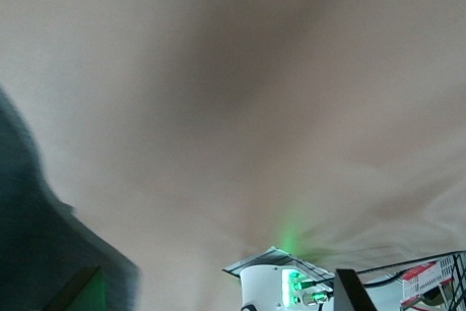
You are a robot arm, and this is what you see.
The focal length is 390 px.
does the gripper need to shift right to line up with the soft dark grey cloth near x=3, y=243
nope
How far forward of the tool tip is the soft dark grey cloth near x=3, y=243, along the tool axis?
About 0.042 meters.
